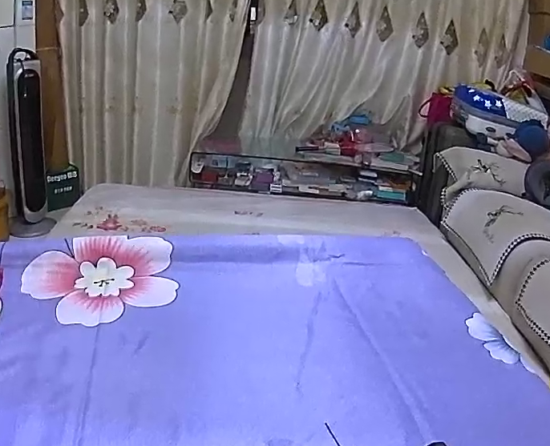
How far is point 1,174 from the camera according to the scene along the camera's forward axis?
2.25 m

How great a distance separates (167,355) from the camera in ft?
1.25

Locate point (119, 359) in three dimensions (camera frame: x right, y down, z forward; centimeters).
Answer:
(-12.3, 10.6, 36.7)

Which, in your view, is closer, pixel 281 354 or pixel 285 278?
pixel 281 354

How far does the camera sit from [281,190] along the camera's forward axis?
2609mm

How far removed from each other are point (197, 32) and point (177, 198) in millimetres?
1007

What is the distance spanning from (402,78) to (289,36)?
687 millimetres

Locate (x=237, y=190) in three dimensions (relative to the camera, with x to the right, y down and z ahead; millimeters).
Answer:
(-193, -170, 2607)

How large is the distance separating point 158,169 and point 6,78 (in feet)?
3.51

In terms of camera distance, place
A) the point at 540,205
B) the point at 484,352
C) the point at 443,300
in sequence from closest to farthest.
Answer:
the point at 484,352 < the point at 443,300 < the point at 540,205

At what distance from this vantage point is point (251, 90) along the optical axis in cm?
287.7

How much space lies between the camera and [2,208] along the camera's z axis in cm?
211.4

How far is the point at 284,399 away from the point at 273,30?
2.71m

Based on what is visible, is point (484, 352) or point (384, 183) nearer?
point (484, 352)

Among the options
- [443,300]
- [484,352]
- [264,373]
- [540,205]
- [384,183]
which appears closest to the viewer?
[264,373]

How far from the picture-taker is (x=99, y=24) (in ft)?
8.48

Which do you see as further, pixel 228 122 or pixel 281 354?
pixel 228 122

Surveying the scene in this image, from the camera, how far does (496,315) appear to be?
5.173ft

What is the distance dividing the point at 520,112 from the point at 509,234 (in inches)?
36.20

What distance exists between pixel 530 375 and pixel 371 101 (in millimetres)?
2620

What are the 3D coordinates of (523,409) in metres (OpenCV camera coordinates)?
(0.217, 0.145, 0.361)

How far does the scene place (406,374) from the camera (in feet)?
1.29

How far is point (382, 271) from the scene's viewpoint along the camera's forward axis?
553 millimetres
